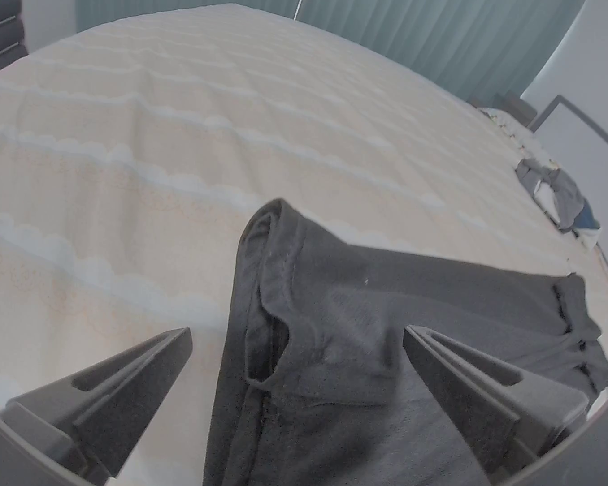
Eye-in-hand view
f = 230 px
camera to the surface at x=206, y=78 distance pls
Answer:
Approximately 22 cm.
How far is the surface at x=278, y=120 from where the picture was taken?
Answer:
Its depth is about 21 cm.
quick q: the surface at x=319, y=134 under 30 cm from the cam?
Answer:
yep
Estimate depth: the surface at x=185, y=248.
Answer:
Its depth is about 12 cm.
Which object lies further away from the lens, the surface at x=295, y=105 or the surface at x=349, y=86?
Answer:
The surface at x=349, y=86.
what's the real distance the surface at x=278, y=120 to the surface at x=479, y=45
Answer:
That's roughly 178 cm.
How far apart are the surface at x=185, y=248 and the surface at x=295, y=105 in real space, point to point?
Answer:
roughly 21 cm
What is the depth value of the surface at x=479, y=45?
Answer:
Its depth is about 95 cm.
